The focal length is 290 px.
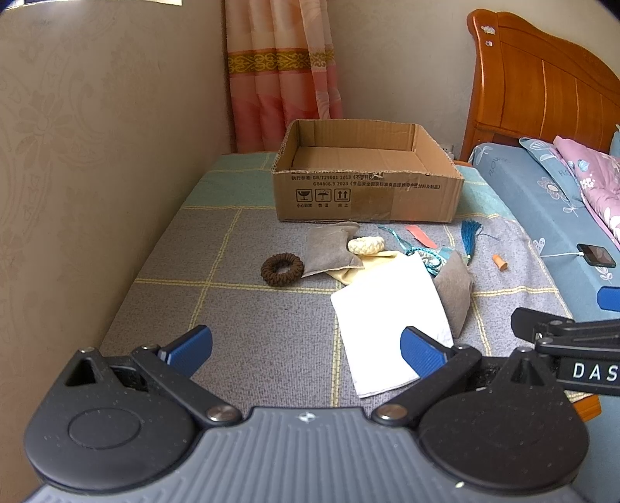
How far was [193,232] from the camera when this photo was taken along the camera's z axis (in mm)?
389

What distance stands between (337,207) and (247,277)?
5.83 inches

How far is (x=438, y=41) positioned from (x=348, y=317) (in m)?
1.242

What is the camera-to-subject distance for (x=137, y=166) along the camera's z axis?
34.0 cm

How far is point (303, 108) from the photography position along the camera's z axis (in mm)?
756

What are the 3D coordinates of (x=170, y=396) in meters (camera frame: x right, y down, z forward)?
(-0.038, 0.038, 0.067)

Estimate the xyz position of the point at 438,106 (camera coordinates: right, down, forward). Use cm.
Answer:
(59.3, -68.8, 106.5)

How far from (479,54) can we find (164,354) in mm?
1314

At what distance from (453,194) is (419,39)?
1.006 metres

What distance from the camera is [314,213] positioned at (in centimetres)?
38.1

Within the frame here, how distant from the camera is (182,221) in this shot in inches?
16.19

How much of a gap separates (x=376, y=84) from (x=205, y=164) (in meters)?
0.853

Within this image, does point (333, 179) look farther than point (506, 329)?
Yes

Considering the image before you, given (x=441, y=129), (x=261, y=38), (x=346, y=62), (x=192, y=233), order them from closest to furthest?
(x=192, y=233), (x=261, y=38), (x=346, y=62), (x=441, y=129)

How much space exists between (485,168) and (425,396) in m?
1.150

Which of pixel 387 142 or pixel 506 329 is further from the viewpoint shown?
pixel 387 142

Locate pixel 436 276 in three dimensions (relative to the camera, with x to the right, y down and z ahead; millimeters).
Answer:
(123, 16, 254)

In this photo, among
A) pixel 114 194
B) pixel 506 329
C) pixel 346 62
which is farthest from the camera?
pixel 346 62

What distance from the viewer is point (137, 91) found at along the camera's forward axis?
306 millimetres

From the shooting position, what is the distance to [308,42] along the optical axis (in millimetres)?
628

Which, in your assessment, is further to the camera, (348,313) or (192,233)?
(192,233)

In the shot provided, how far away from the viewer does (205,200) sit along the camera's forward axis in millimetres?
450

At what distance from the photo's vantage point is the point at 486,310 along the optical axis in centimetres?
27.2
